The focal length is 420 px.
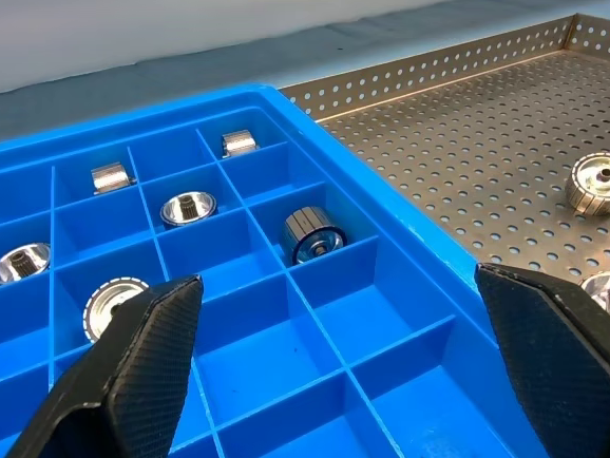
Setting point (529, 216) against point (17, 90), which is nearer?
point (529, 216)

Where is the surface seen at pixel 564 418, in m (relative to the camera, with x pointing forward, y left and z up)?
(0.071, -0.044, -0.032)

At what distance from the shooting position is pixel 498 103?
1.381ft

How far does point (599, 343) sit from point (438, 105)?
1.310 feet

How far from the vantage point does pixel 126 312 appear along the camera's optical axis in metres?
0.078

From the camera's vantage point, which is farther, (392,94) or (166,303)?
(392,94)

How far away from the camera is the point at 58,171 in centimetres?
28.1

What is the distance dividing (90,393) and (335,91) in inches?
15.34

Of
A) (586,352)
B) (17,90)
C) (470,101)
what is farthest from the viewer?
(17,90)

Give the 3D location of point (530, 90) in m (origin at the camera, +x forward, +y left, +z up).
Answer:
(0.437, -0.237, 0.146)

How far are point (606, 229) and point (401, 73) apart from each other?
0.247 metres

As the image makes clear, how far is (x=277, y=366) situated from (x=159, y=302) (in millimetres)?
122

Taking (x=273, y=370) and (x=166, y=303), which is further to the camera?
(x=273, y=370)

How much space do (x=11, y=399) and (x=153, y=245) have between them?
9.1cm

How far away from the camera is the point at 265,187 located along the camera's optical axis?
29.9 cm

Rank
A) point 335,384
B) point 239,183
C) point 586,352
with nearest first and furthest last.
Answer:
point 586,352, point 335,384, point 239,183

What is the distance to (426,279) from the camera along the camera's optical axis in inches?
7.19

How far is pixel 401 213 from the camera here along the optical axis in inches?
7.77

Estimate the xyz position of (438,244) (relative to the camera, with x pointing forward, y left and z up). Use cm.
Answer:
(17.9, -5.7, -0.7)

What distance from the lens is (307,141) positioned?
0.860 ft

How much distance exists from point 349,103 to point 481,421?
326mm

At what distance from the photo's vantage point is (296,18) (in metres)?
0.611

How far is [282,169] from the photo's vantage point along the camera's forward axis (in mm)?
297
